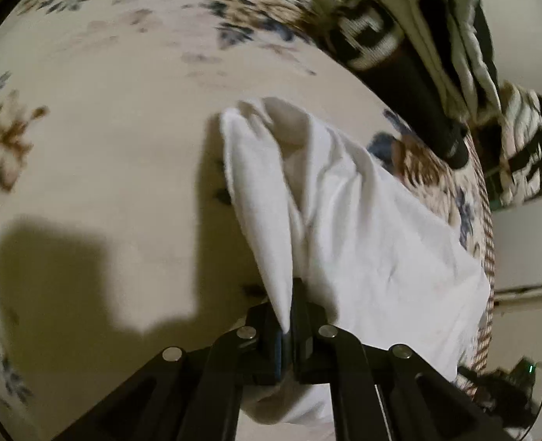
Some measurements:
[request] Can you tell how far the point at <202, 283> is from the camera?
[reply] 124 mm
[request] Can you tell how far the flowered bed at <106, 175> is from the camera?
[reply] 109 mm
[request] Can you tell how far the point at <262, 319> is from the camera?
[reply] 91 mm
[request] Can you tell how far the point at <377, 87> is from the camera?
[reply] 249 mm
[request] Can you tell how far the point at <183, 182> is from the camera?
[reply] 130 mm
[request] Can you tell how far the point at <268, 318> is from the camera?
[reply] 91 mm
